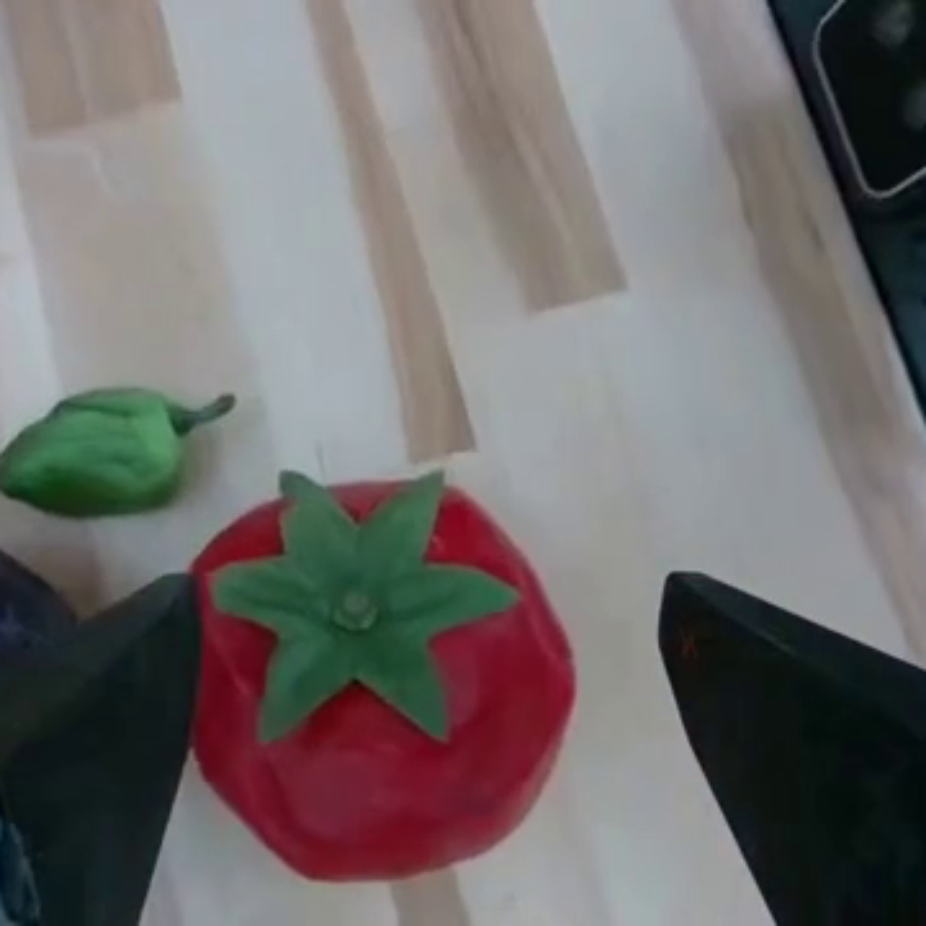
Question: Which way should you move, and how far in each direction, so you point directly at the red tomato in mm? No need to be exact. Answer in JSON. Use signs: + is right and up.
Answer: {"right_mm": -7, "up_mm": -29}

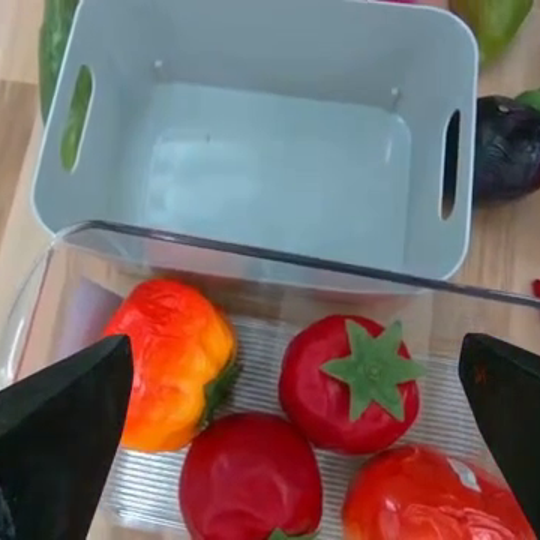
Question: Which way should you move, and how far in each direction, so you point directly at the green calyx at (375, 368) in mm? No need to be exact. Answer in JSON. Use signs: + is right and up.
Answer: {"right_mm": 43, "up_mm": -54}

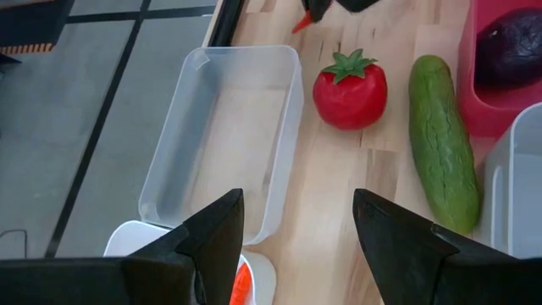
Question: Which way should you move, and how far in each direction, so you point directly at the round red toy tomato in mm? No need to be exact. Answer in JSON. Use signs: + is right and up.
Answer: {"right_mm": 55, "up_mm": 32}

